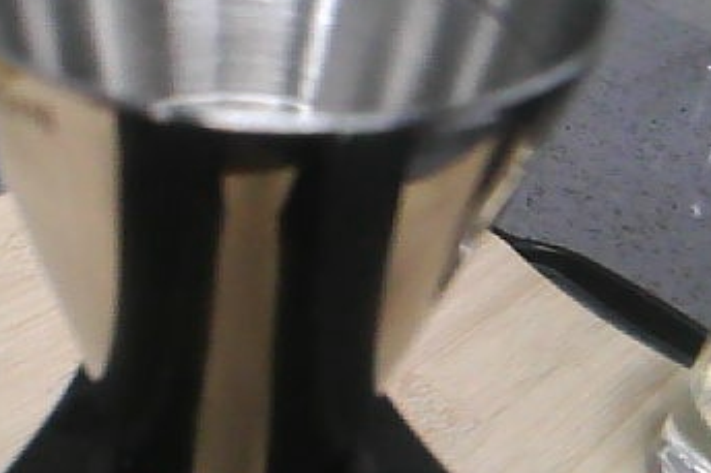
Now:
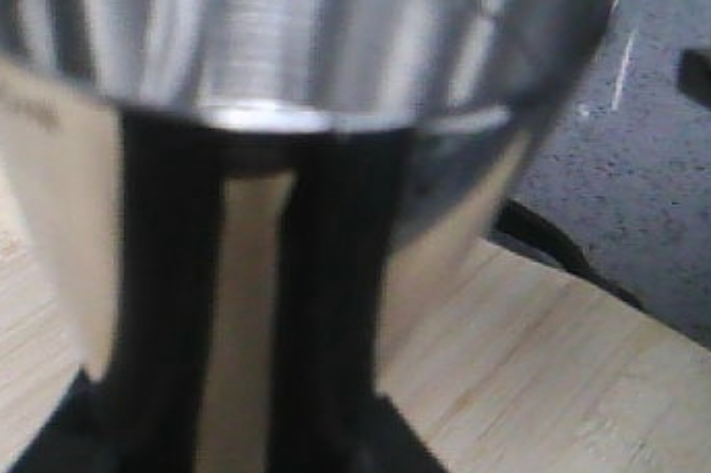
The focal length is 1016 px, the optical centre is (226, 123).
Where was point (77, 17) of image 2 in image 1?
moved
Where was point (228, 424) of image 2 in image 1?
on the gripper
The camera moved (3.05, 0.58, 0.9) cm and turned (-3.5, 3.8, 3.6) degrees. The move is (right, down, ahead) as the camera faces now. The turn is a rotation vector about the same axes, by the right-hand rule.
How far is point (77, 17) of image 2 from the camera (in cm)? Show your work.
Match in image 1: it moved, so can't triangulate
Estimated depth ≈ 10.0 cm
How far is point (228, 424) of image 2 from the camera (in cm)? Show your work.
Match in image 1: it moves with the camera, so can't triangulate
Estimated depth ≈ 7.4 cm
